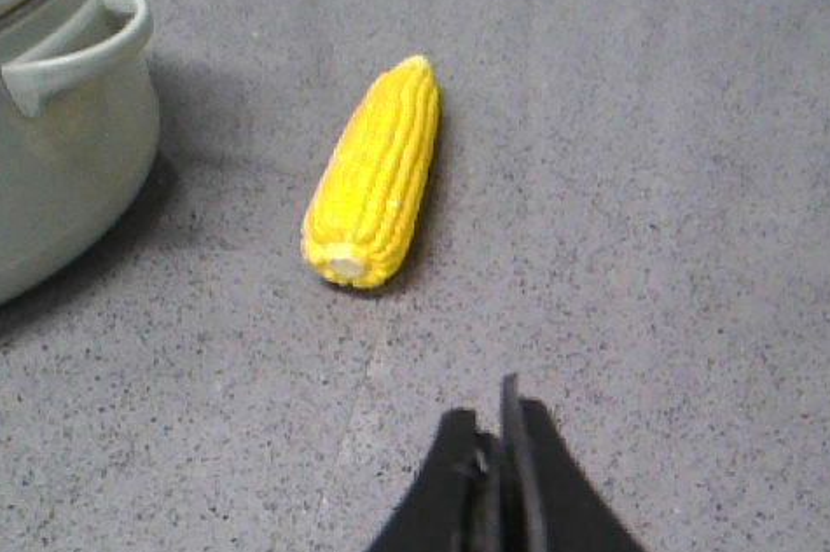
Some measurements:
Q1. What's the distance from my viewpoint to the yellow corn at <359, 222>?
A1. 389 mm.

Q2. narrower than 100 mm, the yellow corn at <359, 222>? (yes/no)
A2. Yes.

